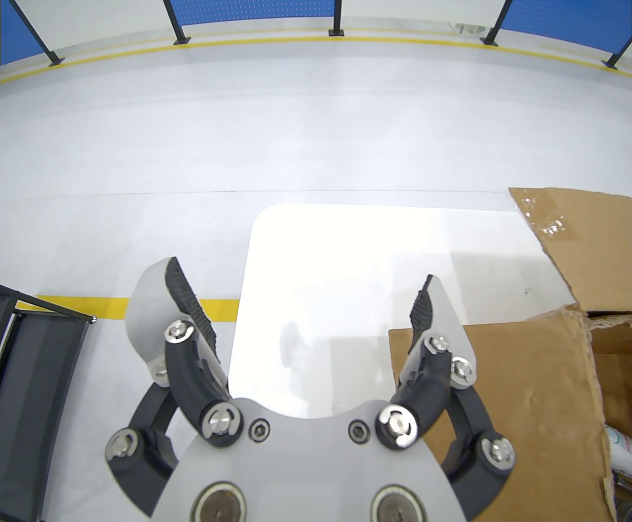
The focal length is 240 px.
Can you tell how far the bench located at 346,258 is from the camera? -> Somewhere near 33.3 centimeters.
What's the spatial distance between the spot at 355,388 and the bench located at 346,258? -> 16.3 centimeters
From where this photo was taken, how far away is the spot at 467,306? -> Maybe 30.1 centimeters.
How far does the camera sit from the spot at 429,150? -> It's 137.3 centimeters away.
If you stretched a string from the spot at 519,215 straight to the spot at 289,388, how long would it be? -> About 43.1 centimeters, straight-line.
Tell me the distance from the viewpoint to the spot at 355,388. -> I'd estimate 26.3 centimeters.
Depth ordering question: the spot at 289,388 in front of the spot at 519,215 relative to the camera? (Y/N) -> Y
